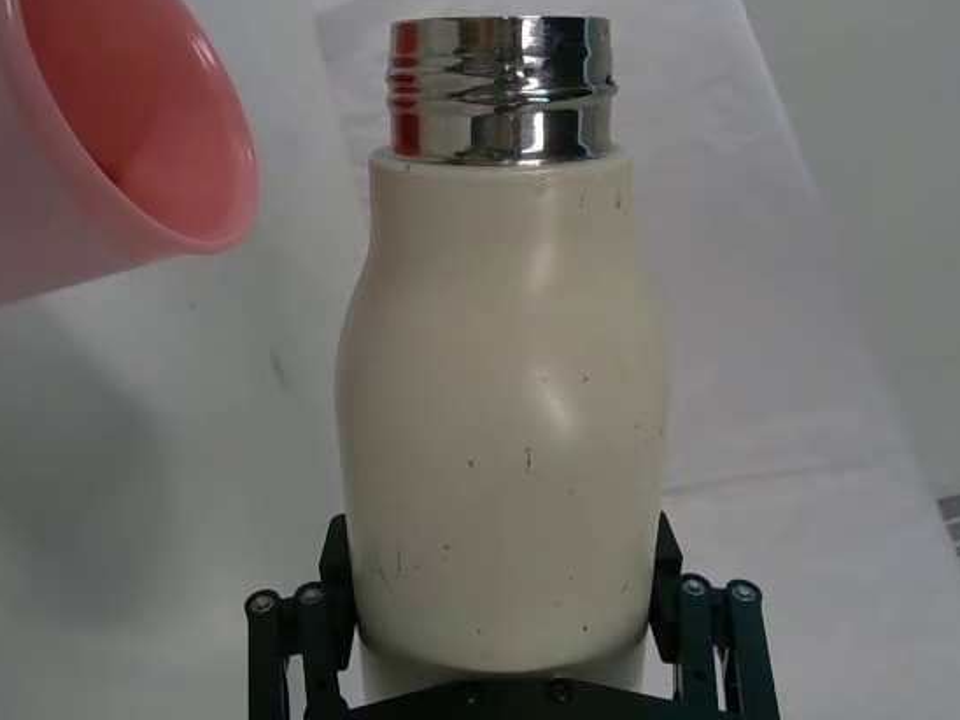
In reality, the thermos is 0.060 m wide.
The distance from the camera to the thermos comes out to 0.113 m.
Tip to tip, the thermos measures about 0.117 m.
